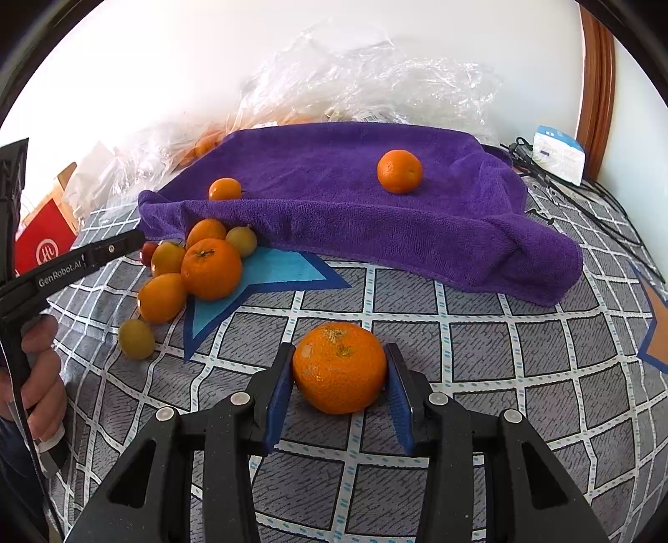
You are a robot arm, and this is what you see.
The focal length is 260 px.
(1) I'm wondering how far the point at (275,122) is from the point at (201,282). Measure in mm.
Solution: About 322 millimetres
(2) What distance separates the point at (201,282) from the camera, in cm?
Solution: About 14.1 centimetres
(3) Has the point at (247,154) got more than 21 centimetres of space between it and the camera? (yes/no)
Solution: Yes
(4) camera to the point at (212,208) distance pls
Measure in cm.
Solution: About 17.6 centimetres
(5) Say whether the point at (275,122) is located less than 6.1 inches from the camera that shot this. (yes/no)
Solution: No
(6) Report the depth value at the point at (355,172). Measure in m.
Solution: About 0.248 metres
